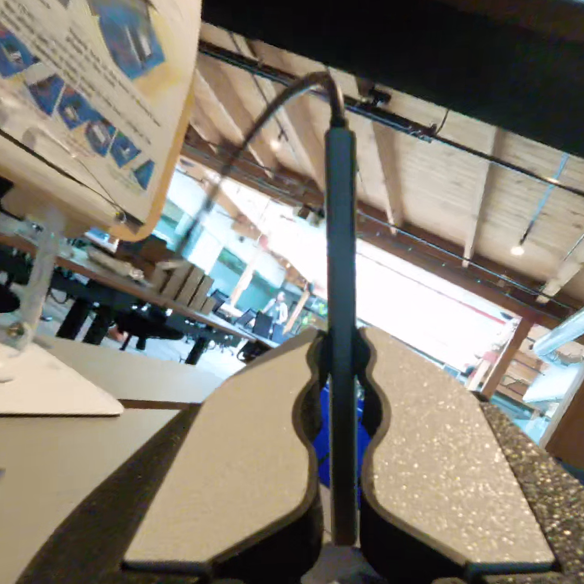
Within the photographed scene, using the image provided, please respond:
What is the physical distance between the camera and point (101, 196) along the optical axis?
44.2cm

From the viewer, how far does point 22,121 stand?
0.382 metres

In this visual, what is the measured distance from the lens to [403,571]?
2.39 inches

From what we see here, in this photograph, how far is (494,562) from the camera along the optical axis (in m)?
0.054

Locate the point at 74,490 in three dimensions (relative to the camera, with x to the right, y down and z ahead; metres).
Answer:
(-0.126, 0.121, 0.248)

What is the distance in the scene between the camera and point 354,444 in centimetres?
12.5

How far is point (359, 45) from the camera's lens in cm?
261.6

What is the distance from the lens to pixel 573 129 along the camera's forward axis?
2078mm

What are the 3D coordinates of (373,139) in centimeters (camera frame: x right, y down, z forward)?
(94.2, -153.9, 484.1)

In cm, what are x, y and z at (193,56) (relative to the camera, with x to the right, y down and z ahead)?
(-10.0, -24.9, 54.7)

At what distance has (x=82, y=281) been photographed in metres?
2.078

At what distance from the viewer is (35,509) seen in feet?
0.710
